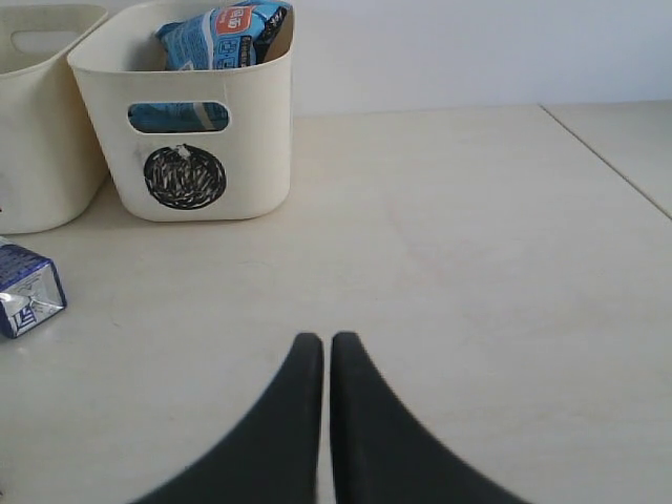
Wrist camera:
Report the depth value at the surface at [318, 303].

387 mm

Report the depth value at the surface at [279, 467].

66 mm

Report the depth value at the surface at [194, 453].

290 mm

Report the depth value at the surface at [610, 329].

364 mm

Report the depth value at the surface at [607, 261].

425 mm

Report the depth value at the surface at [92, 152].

484 mm

